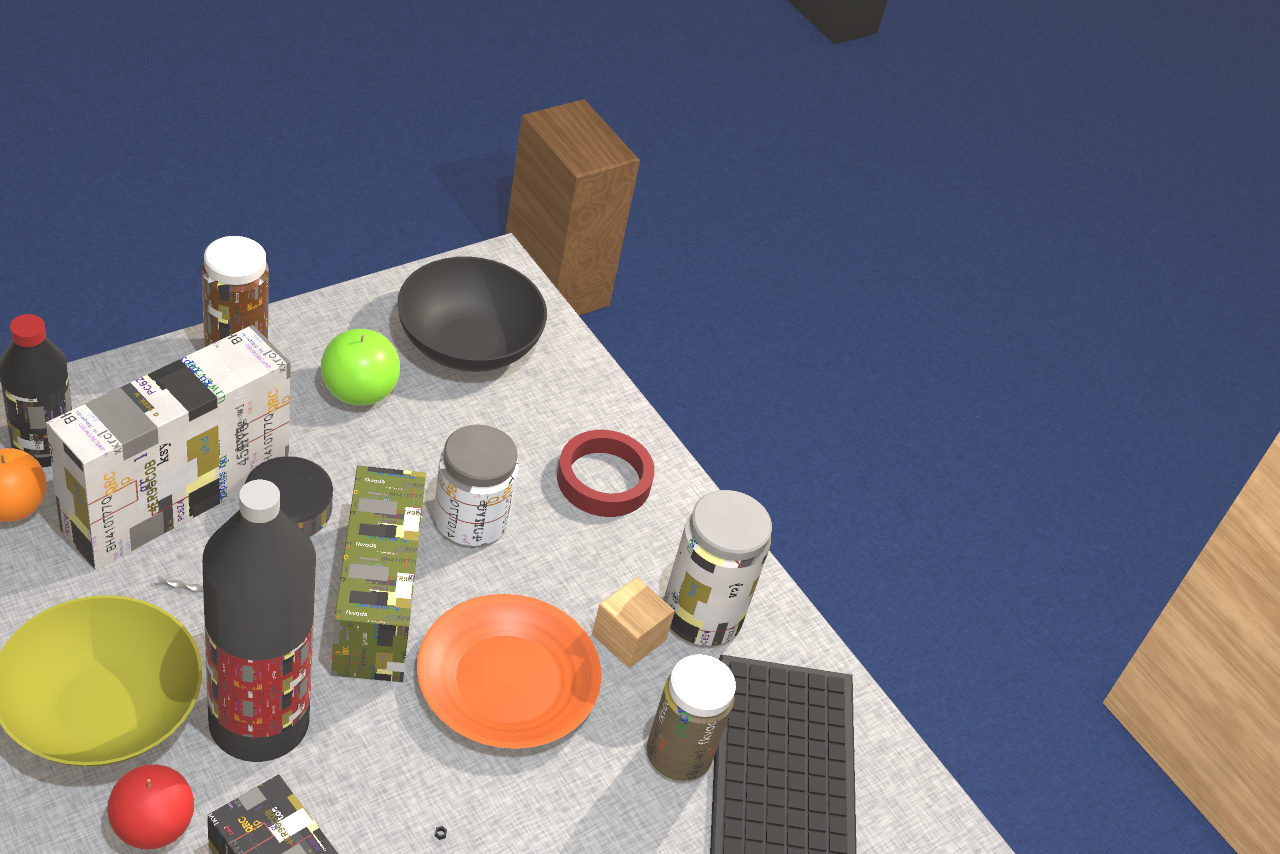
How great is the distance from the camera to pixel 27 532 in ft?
5.25

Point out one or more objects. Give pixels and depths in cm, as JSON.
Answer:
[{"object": "jar", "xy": [718, 566], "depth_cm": 154.6}, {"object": "cube", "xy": [633, 622], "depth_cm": 158.2}]

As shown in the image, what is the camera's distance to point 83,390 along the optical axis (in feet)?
5.67

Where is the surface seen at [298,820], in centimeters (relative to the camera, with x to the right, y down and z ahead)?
(-27.5, 31.7, 136.2)

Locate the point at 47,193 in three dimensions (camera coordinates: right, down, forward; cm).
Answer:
(-111.2, -43.8, 317.4)

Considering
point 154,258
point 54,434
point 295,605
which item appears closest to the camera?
point 295,605

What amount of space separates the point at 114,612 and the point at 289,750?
20.4 cm

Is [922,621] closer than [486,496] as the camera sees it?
No

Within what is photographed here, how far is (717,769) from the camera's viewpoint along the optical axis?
153.3 centimetres

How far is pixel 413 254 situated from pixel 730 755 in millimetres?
1871

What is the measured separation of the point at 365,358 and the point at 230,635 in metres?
0.45

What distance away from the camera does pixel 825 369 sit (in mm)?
3199

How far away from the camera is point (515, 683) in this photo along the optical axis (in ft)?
5.15

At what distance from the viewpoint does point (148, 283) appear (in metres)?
3.06

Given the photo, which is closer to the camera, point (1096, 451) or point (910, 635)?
point (910, 635)

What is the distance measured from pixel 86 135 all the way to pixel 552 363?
1.81 meters

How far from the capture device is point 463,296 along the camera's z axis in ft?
6.22

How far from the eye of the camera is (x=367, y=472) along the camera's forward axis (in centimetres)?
160.3
